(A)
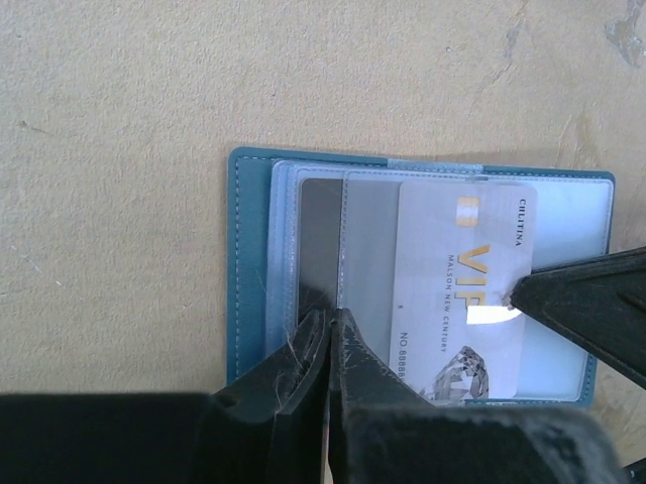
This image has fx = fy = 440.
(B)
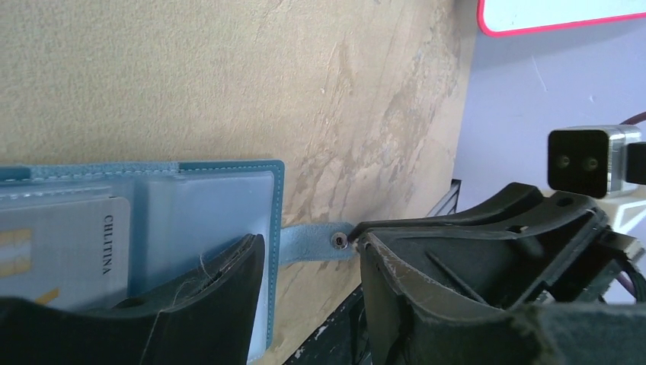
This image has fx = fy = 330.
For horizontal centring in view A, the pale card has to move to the left.
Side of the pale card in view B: left.
